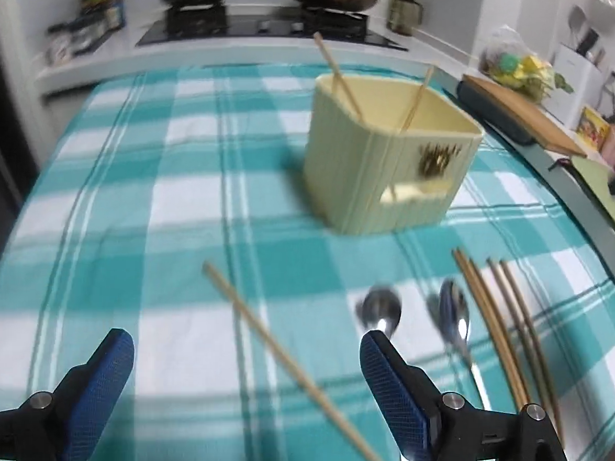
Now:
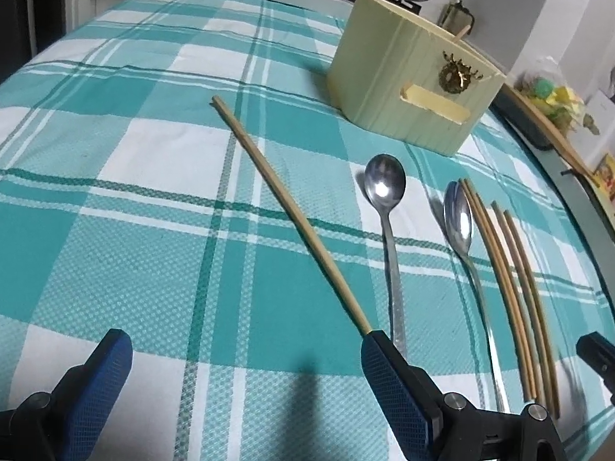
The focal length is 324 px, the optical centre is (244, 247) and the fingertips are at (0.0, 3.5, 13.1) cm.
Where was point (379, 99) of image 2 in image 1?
[362, 207]
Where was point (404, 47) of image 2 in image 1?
[378, 157]
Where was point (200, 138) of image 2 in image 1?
[207, 325]
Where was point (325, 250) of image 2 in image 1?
[338, 410]
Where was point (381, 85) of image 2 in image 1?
[363, 195]
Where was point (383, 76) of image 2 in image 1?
[362, 187]
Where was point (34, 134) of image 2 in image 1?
[55, 353]
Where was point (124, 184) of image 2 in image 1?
[160, 399]
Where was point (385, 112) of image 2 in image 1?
[370, 216]
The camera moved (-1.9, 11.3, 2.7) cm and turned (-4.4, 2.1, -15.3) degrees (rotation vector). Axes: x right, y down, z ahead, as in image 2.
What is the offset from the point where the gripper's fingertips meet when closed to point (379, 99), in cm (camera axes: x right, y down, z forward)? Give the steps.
Match in image 1: (362, 207)
Lens distortion: too large to triangulate
Depth: about 26.4 cm
Right of the camera: about 12.7 cm
Down from the camera: about -14.0 cm
Offset = (right, down, depth) - fingertips = (12.7, -14.0, 26.4) - (0.0, 3.5, 13.1) = (12.7, -17.5, 13.3) cm
Between the fingers? no
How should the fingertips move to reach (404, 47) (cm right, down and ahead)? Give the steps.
Match in image 1: (378, 157)
Lens distortion: too large to triangulate
Depth: about 21.6 cm
Right of the camera: about 13.9 cm
Down from the camera: about -17.4 cm
Offset = (right, down, depth) - fingertips = (13.9, -17.4, 21.6) - (0.0, 3.5, 13.1) = (13.9, -20.9, 8.5) cm
Between the fingers? no
